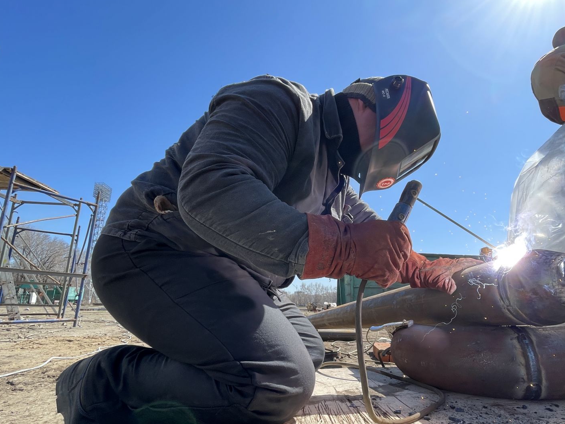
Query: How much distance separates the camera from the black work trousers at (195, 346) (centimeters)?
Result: 96.0
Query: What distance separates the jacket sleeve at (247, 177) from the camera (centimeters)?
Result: 85.5
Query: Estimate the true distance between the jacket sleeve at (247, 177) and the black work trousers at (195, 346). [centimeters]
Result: 40.6
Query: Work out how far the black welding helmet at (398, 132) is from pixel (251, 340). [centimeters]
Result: 65.6
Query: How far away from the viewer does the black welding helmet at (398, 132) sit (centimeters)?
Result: 114.3
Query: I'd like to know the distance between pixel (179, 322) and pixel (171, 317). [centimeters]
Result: 2.5
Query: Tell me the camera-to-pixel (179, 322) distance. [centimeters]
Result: 97.9
